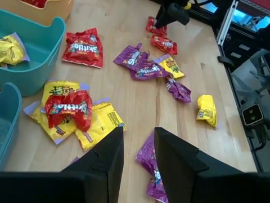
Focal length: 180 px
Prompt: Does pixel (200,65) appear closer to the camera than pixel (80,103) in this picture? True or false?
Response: false

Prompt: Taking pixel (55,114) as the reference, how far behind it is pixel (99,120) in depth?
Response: 44 millimetres

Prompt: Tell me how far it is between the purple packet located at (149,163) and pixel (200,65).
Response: 355 millimetres

